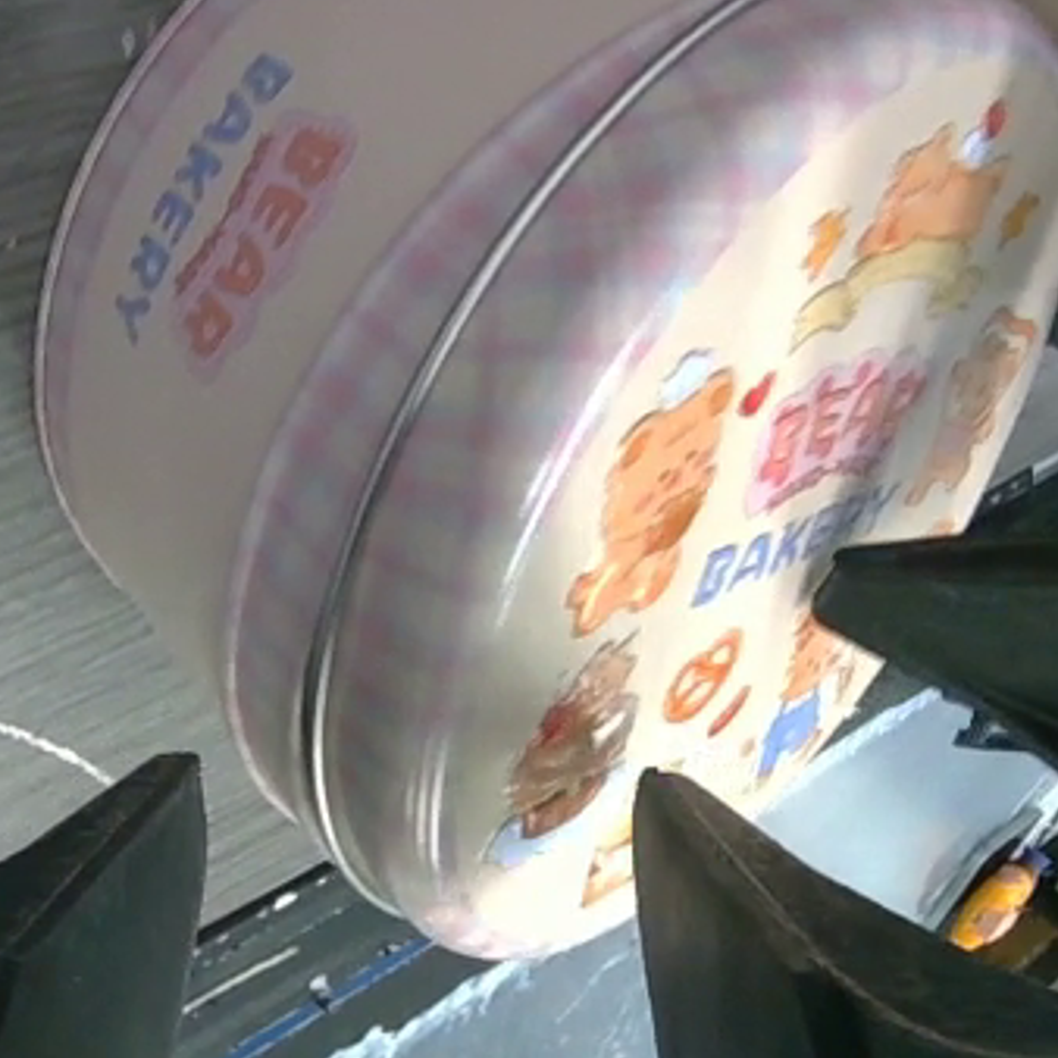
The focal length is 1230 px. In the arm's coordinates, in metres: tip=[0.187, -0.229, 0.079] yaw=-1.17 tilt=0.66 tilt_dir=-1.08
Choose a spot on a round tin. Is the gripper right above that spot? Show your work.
Round tin: pixel (546, 264)
Where the gripper would land: (415, 784)
Gap right in the picture ≈ 0.014 m
Gap up in the picture ≈ 0.065 m
Picture right, in the arm's axes = (cos(yaw), sin(yaw)) = (cos(-1.17), sin(-1.17)) = (0.390, -0.921)
Picture up, in the arm's axes = (-sin(yaw), cos(yaw)) = (0.921, 0.390)
Move = gap right * picture right + gap up * picture up = 0.014 * (0.390, -0.921) + 0.065 * (0.921, 0.390) = (0.065, 0.012) m
Goal = tip + move = (0.187, -0.229) + (0.065, 0.012) = (0.252, -0.217) m
Distance to move = sqrt(0.065^2 + 0.012^2) = 0.066 m
Lined up (within 0.02 m)? 0.066 >= 0.02, so no
